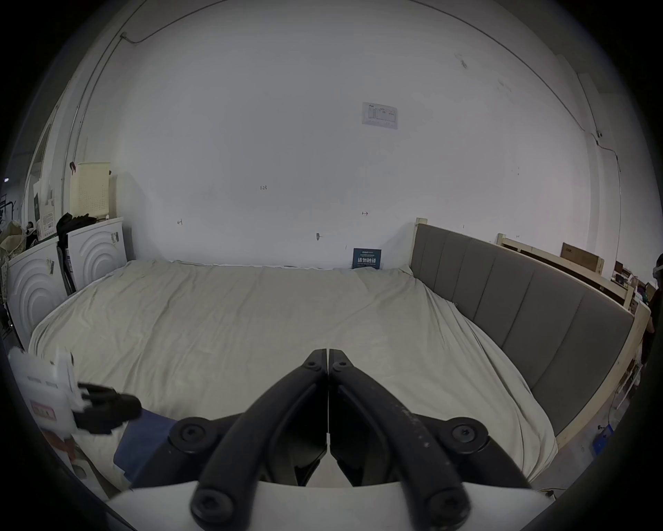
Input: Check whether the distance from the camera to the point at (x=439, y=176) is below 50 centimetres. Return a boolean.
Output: False
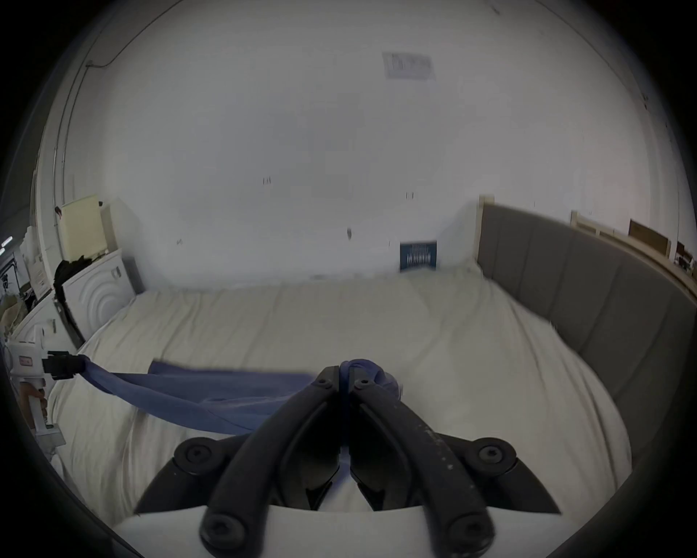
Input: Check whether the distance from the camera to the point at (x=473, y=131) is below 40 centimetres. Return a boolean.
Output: False
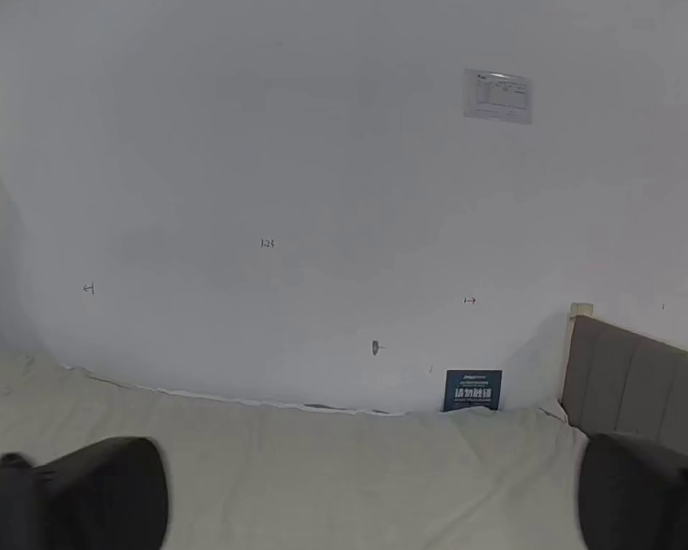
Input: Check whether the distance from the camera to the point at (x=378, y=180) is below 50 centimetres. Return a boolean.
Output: False
